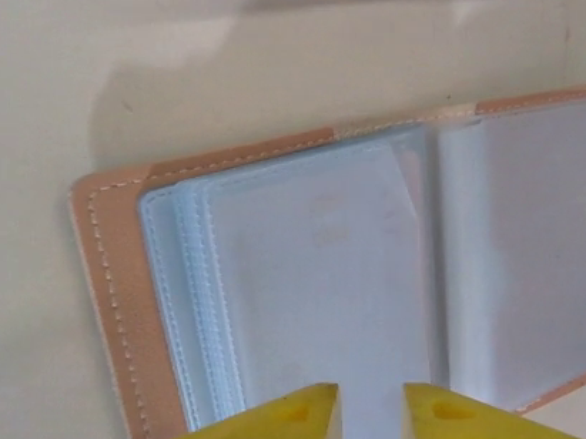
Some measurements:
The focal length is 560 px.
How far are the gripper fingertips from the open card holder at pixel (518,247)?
Distance is 8.6cm.
